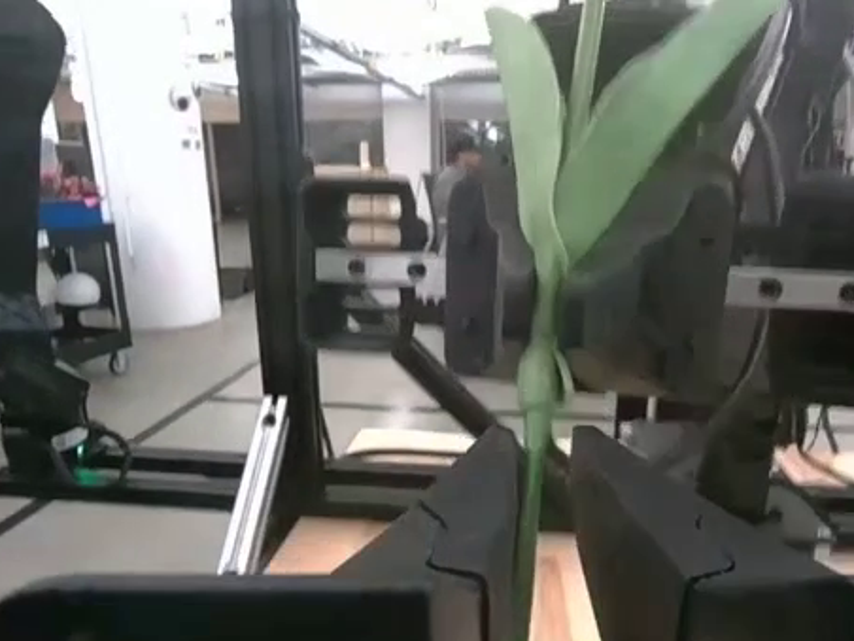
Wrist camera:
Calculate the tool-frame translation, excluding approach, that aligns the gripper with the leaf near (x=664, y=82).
right 0.9 inches, up 2.4 inches
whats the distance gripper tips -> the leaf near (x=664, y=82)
2.8 inches
